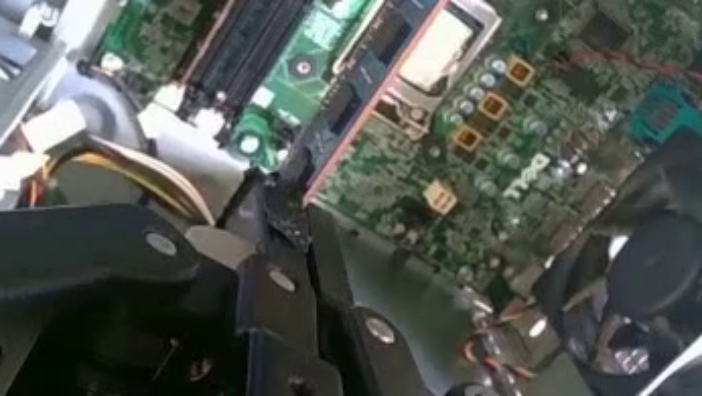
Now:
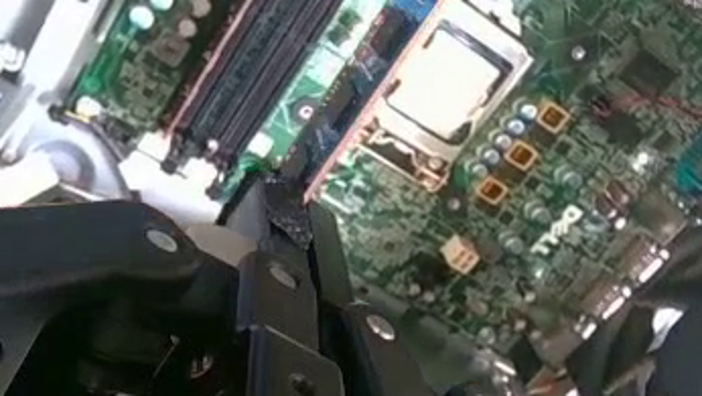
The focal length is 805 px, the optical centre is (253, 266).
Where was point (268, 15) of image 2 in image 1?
out of view
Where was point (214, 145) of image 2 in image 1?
[222, 96]
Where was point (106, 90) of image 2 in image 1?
[127, 47]
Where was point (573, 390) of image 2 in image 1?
[541, 320]
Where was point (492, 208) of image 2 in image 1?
[468, 154]
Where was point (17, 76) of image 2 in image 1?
[50, 33]
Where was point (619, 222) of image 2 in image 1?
[581, 167]
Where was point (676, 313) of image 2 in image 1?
[624, 238]
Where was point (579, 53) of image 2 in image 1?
[543, 15]
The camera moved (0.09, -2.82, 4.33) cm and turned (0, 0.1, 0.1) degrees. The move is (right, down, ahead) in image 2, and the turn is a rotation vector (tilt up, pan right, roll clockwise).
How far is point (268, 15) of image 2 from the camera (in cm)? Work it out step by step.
Match in image 1: out of view, so can't triangulate
Depth by eye ≈ 29.1 cm
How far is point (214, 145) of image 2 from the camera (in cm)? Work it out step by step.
Match in image 1: (222, 96)
Lens distortion: small
Without the rotation = (222, 96) rotated by (0, -0.1, -0.1) degrees = (220, 96)
Disparity in y = 96 - 145 = -49 px
Pixels from centre = 96 - 266 = -170 px
Depth = (focal length * move down - pixels from centre * move ahead) / disparity = (805 * (-2.82) - (-170) * 4.33) / (-49) = (-2270.1 - (-736.1)) / (-49) = -1534 / (-49) = 31.3 cm
